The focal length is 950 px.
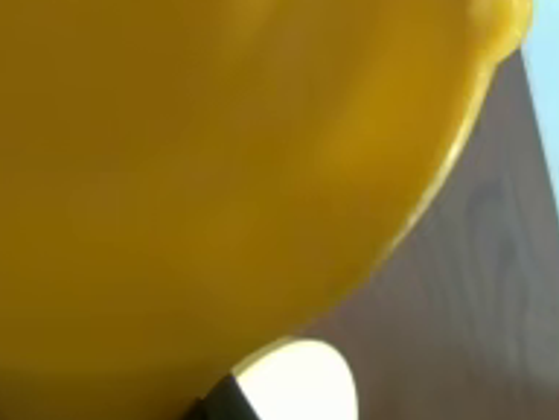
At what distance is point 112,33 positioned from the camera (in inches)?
2.88

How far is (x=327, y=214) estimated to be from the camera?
82mm

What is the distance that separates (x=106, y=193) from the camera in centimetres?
7.6

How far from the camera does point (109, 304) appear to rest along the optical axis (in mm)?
79

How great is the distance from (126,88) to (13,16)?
1.1cm

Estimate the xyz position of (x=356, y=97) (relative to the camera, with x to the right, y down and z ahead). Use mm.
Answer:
(6, -9, 80)

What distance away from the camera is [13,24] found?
2.81 inches

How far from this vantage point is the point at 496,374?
76.1cm

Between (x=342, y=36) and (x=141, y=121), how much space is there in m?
0.018

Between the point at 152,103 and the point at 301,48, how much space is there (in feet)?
0.043

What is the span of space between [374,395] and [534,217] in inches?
9.39

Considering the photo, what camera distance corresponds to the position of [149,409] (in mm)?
83

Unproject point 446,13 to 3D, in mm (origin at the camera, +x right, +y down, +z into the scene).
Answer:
(14, -16, 81)

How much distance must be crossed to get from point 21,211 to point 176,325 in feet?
0.053

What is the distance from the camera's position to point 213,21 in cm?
7.5

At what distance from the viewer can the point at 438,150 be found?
0.084 metres

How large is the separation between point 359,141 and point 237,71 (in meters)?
0.012

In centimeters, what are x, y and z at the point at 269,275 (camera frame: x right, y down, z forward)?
(-0.1, 0.5, 8.2)
